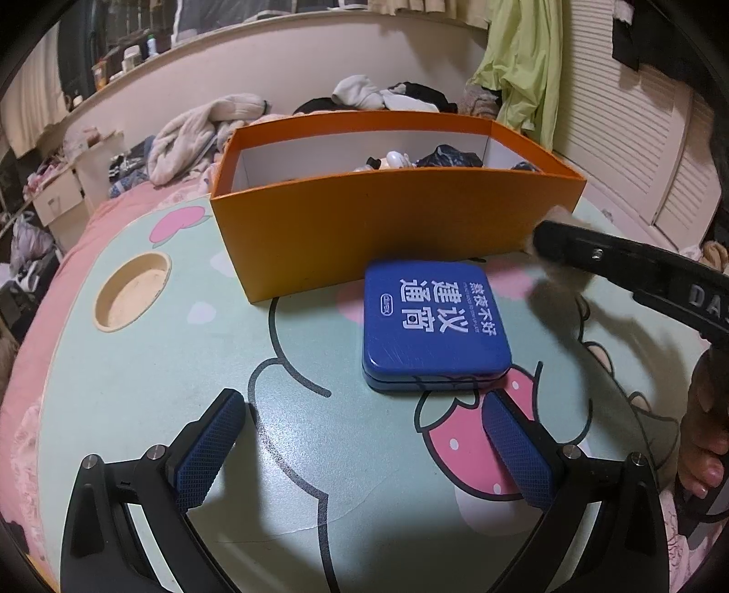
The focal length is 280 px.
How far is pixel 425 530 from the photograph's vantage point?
0.080 metres

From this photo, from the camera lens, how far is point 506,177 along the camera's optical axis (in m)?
0.122

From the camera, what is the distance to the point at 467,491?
0.090 metres

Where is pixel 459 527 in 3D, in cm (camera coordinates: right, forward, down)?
(3.7, 8.0, 8.4)

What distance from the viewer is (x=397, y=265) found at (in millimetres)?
135

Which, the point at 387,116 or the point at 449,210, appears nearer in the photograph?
the point at 449,210

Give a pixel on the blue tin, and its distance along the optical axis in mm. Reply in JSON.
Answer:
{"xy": [435, 319], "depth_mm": 116}

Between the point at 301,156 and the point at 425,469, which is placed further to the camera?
the point at 301,156

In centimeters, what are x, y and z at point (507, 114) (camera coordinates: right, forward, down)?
(51.7, 73.3, -70.3)

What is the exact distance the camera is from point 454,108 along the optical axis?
2.950 ft

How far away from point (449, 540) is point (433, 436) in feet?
0.152

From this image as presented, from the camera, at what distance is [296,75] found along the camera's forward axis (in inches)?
33.02

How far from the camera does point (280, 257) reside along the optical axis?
13.0 centimetres

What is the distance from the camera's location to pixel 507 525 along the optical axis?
0.078 metres

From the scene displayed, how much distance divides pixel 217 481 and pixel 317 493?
0.142 feet

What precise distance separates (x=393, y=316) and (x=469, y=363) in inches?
1.45

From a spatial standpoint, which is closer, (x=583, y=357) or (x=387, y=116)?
(x=583, y=357)

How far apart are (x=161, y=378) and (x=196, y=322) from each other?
38mm
